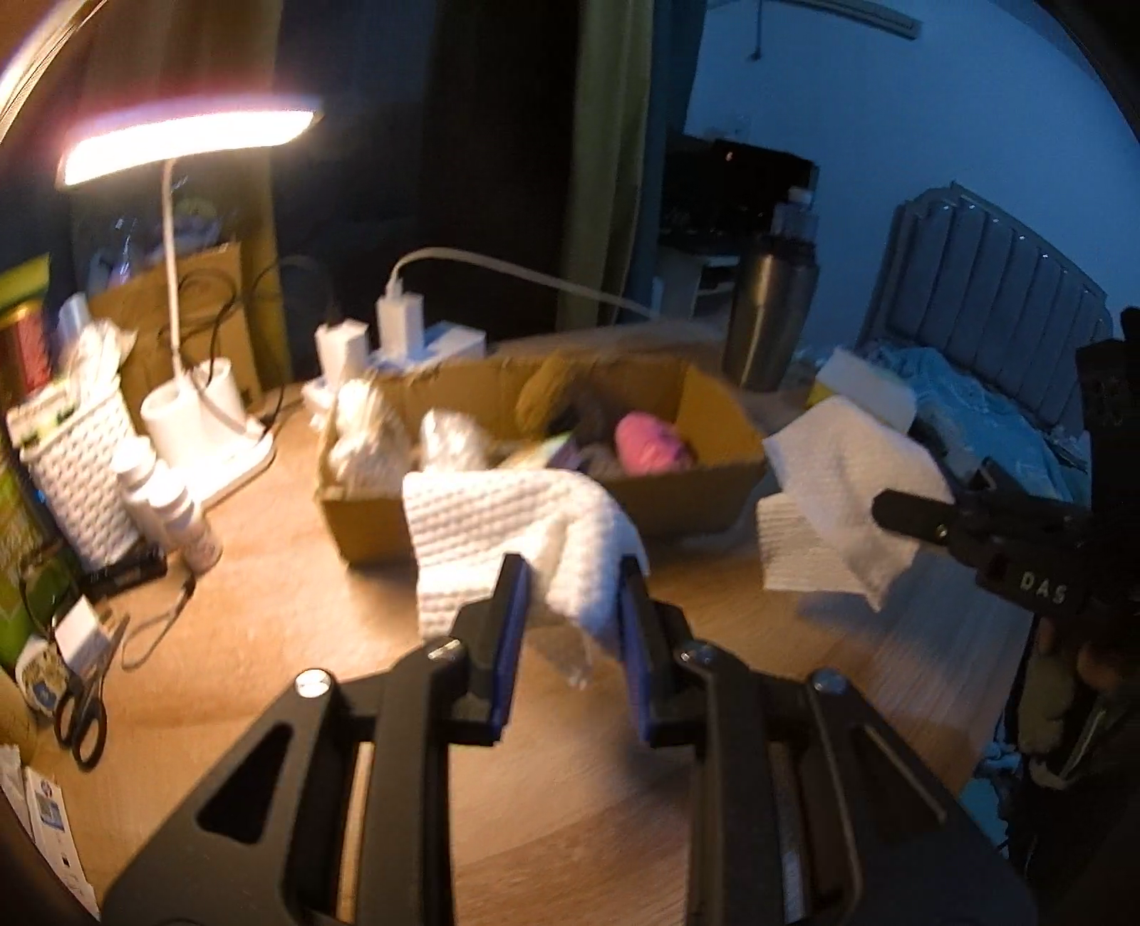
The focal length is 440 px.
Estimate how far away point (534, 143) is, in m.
0.781
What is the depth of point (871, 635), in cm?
21.6
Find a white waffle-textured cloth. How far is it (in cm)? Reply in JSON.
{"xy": [821, 528], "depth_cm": 17.1}
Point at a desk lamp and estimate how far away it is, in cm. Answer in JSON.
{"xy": [196, 419], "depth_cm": 25.0}
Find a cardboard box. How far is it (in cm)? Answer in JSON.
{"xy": [702, 499], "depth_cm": 25.0}
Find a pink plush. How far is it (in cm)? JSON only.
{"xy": [647, 441], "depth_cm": 29.6}
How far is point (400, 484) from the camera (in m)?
0.240
